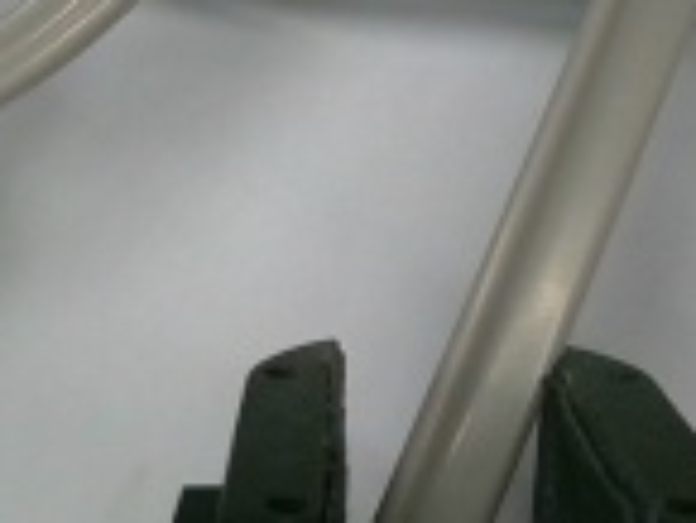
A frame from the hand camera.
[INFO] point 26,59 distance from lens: 12.1 cm
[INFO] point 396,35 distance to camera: 14.1 cm
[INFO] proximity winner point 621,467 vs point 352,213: point 621,467
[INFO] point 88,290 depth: 14.1 cm
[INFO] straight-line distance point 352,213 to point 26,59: 4.3 cm
